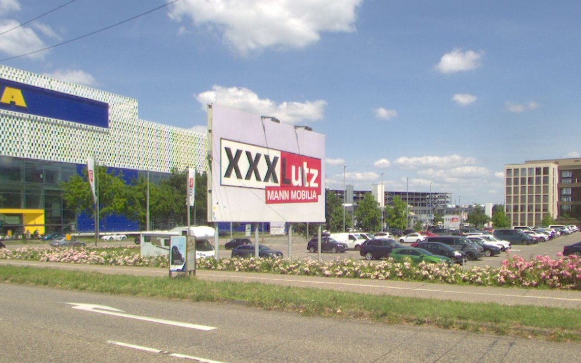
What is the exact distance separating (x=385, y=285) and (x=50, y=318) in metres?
7.63

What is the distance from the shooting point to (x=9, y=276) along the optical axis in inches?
603

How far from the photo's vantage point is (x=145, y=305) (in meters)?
10.0

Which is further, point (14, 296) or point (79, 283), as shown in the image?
point (79, 283)

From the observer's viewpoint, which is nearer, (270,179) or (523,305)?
(523,305)

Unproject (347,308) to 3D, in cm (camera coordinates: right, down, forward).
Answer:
(105, 223, 869)

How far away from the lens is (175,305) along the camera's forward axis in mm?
9933

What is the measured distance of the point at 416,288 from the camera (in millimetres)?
11575

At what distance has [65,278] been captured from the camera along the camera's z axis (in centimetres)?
1394

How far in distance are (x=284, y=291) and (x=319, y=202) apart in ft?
45.2

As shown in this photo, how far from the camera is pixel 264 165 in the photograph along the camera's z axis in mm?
20462

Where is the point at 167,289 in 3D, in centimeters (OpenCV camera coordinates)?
(-289, 244, 1125)

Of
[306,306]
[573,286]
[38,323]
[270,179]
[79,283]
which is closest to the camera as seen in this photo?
[38,323]

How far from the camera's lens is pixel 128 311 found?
9.25 metres

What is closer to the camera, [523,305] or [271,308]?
[523,305]

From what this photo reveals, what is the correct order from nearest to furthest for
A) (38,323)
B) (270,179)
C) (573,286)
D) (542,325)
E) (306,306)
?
(542,325) < (38,323) < (306,306) < (573,286) < (270,179)

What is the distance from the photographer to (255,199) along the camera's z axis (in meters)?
19.9

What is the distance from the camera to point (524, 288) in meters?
11.4

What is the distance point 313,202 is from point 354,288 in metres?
12.2

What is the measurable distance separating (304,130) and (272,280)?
10951mm

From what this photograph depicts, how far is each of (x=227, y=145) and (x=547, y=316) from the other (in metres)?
13.4

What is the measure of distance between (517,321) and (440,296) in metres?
2.79

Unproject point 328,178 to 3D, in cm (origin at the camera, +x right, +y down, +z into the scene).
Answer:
(194, -15, 2457)
